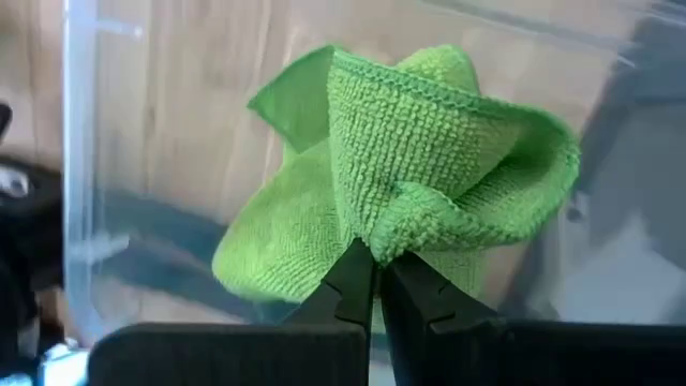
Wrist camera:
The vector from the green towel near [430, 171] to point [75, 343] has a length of 17.3 inches.
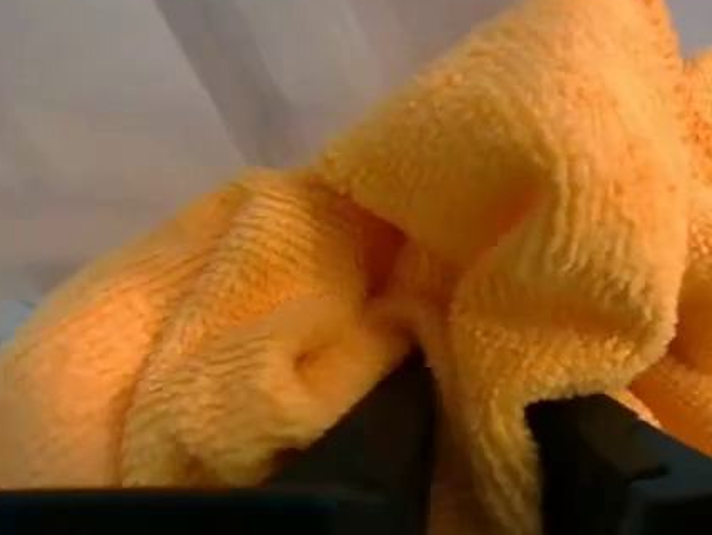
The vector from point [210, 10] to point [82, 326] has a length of 3.8 inches.
